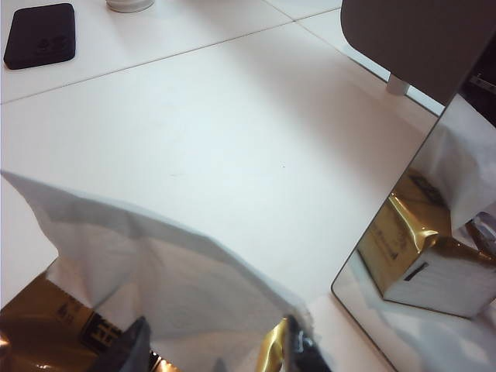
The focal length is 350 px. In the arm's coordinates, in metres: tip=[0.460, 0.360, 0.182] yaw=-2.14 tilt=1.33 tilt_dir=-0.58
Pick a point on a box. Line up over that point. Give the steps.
Box: pixel (32, 325)
Where the gripper would land: below the image
Gap right in the image ≈ -0.093 m
Gap up in the image ≈ 0.026 m
Image right, in the arm's axes = (cos(yaw), sin(yaw)) = (cos(-2.14), sin(-2.14)) = (-0.539, -0.842)
Image up, in the arm's axes = (-sin(yaw), cos(yaw)) = (0.842, -0.539)
Move = gap right * image right + gap up * image up = -0.093 * (-0.539, -0.842) + 0.026 * (0.842, -0.539) = (0.072, 0.064) m
Target = tip + move = (0.460, 0.360) + (0.072, 0.064) = (0.532, 0.424) m
Distance to move = sqrt(0.072^2 + 0.064^2) = 0.096 m
Lined up to begin with (within 0.02 m)? 0.096 >= 0.02, so no
